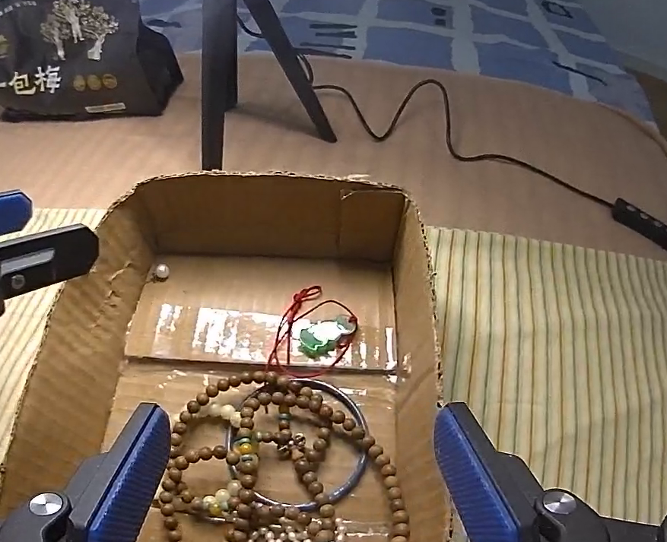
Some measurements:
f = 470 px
**please estimate depth for point x=660, y=505
Measure in inches. Digits only.**
7.5

**How far does point x=649, y=269 lie from the point of view of this shot? Measure in inches. Digits only.**
11.6

**From where this photo was taken, how far away is point x=579, y=128? Measure in inches. Digits only.**
16.4

